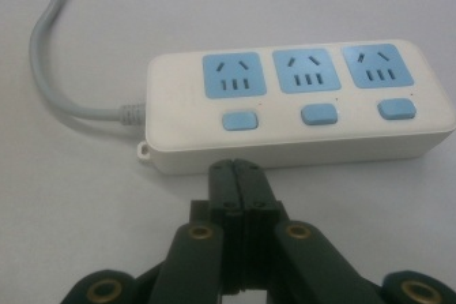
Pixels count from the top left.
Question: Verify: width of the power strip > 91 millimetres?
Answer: no

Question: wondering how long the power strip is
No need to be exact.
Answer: approximately 162 millimetres

